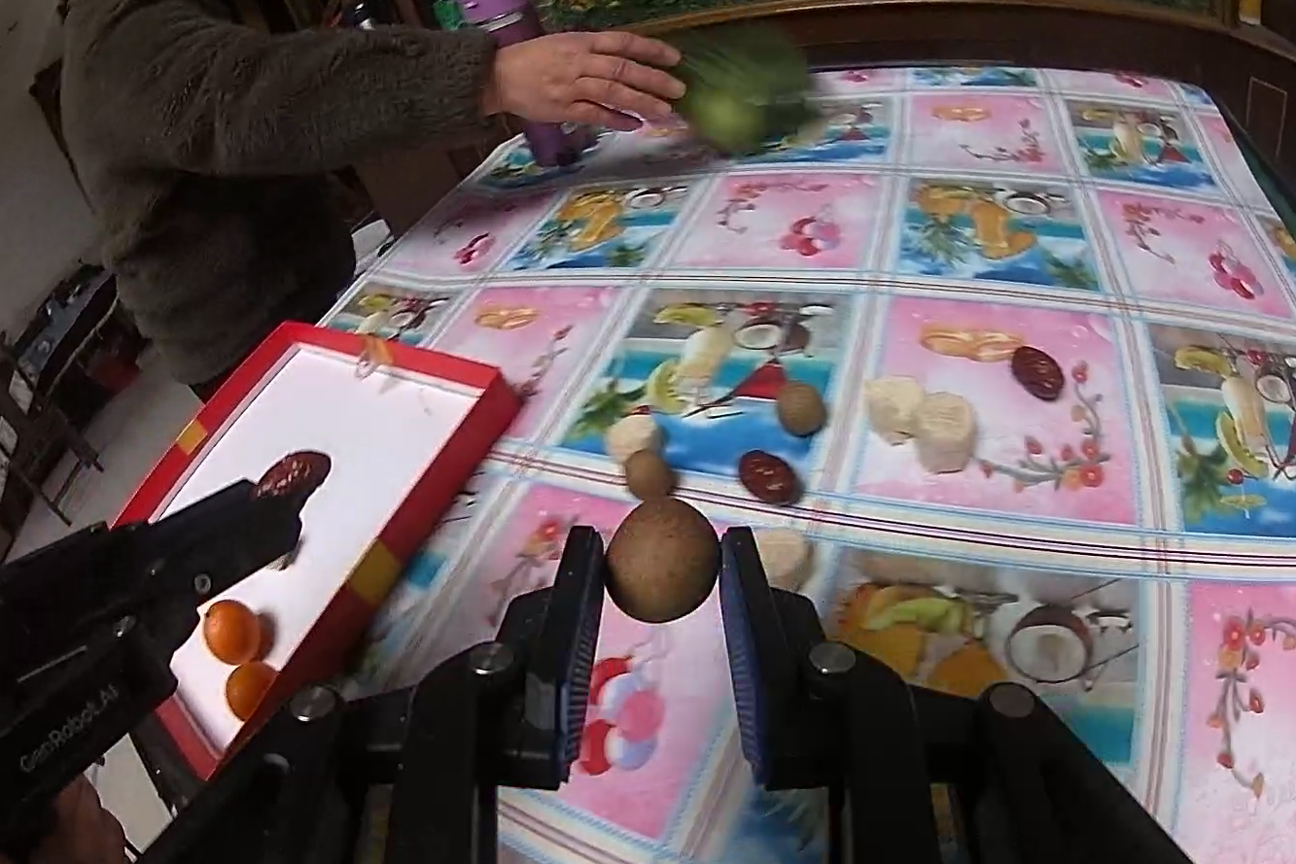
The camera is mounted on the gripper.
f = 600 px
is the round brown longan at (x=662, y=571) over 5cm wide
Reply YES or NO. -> NO.
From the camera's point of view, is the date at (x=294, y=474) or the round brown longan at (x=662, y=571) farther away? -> The date.
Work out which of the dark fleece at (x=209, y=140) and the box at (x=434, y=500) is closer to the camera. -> The box.
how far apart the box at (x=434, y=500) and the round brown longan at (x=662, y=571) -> Approximately 7.6in.
